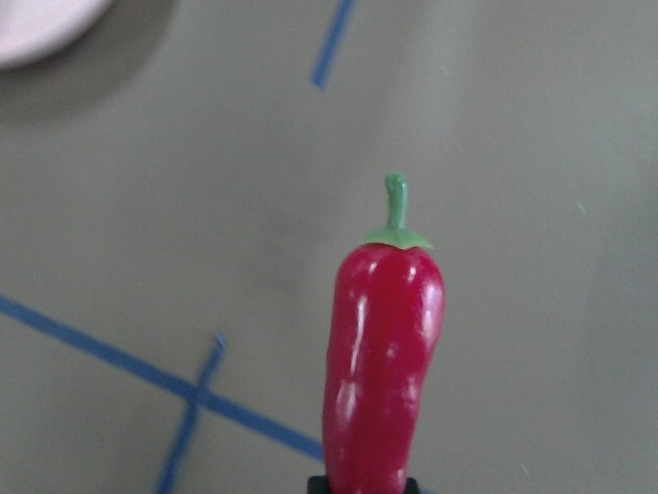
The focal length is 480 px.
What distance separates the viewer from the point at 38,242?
1.070 ft

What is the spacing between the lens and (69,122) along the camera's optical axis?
1.116ft

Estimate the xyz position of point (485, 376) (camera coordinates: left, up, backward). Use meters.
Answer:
(-0.094, -0.076, -0.287)

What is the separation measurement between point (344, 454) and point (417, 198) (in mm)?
200

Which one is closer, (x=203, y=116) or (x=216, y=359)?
(x=216, y=359)

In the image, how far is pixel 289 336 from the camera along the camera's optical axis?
0.993ft

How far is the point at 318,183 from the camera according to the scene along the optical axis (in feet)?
1.06

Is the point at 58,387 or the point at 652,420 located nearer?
the point at 652,420

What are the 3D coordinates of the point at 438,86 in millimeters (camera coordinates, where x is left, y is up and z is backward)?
(-76, 114, -334)

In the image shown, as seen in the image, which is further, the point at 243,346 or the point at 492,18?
the point at 492,18

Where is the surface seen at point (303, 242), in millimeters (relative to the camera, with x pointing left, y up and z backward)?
(17, 5, -316)

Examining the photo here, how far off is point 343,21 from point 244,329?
23.2 cm

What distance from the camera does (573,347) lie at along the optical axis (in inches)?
11.35

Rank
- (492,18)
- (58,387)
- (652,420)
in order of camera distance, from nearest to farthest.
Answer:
1. (652,420)
2. (58,387)
3. (492,18)

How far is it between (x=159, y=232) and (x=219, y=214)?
0.136 ft

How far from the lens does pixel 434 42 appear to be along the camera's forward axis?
343mm

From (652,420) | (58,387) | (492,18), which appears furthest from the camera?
(492,18)

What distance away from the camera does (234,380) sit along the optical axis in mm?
299

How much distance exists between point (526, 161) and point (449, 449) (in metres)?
0.19

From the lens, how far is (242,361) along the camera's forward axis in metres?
0.30

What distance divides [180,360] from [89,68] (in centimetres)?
22.2

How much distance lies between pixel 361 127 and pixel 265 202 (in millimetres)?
84

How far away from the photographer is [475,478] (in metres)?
0.28
